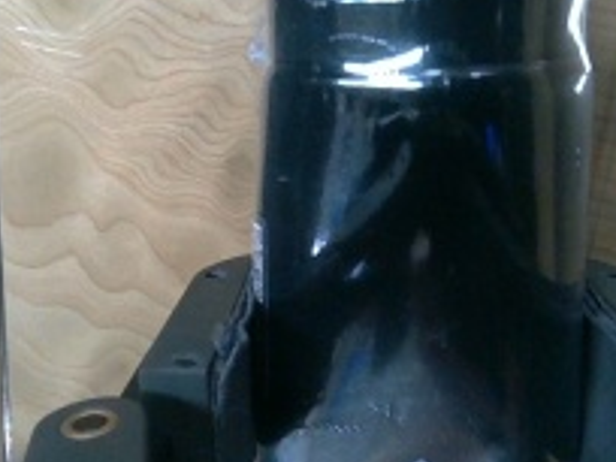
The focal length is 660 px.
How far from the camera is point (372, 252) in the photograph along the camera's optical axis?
0.253 ft

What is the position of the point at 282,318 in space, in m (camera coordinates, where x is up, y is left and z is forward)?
(-0.011, 0.003, 0.082)

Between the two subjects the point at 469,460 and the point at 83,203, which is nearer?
the point at 469,460

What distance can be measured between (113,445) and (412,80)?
5.0 centimetres

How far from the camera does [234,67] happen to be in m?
0.14

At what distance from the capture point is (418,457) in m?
0.08

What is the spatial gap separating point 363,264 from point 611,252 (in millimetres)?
53

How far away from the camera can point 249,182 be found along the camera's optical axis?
148 mm

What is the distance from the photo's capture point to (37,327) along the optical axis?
20.2cm

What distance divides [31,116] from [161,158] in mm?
49

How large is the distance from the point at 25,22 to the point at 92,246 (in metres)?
0.06

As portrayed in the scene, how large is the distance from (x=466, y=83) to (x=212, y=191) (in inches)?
3.56

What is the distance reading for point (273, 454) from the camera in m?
0.08

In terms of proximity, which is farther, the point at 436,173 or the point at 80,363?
the point at 80,363

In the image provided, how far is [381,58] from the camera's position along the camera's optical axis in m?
0.07

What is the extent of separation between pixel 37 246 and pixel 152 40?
7.5 cm

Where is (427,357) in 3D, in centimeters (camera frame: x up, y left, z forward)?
(-1.5, -1.4, 7.7)

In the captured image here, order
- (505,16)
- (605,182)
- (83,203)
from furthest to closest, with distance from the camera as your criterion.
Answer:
(83,203)
(605,182)
(505,16)

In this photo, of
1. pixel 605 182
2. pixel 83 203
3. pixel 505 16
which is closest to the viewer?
pixel 505 16

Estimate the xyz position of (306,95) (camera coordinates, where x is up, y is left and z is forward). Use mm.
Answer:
(16, 0, 78)

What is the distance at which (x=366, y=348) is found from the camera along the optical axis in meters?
0.08

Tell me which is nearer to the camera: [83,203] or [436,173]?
[436,173]

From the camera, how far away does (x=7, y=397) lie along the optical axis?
0.718ft
